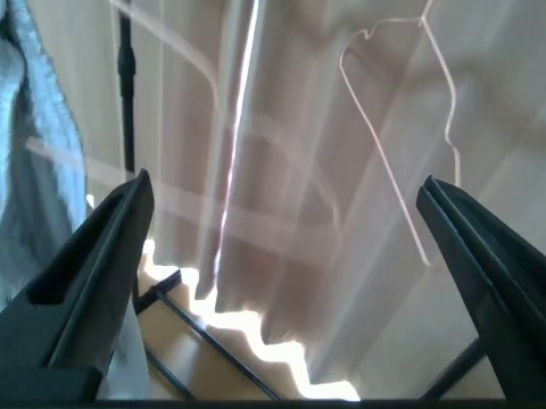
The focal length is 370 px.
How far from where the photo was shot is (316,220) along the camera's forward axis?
809 millimetres

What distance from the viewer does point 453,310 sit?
30.10 inches

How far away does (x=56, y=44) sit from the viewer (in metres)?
0.882

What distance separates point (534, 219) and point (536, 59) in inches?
9.70

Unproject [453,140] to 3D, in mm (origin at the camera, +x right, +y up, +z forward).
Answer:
(286, 102, 593)

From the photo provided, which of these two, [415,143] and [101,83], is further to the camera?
[101,83]

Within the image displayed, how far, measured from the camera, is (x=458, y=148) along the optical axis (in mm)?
594

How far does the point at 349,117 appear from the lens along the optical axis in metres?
0.648

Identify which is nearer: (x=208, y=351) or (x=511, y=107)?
(x=511, y=107)

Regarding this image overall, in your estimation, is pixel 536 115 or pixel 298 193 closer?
pixel 536 115

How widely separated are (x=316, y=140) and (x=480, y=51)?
0.952 feet

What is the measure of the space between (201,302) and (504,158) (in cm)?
91.0

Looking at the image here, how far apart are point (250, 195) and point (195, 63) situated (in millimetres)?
308

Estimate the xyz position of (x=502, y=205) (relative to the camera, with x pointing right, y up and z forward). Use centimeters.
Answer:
(36.8, -0.1, 60.1)

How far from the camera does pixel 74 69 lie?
35.67 inches

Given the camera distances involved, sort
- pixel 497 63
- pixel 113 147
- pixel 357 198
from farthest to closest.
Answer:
pixel 113 147, pixel 357 198, pixel 497 63

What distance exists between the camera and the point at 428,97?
580mm

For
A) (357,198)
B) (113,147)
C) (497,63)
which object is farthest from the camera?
(113,147)

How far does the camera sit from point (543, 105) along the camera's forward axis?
19.72 inches

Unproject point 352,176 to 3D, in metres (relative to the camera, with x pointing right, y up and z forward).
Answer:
(0.151, 0.053, 0.710)

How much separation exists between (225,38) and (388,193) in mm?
412

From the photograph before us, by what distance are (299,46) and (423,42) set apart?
7.55 inches

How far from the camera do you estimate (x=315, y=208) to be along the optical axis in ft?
2.594
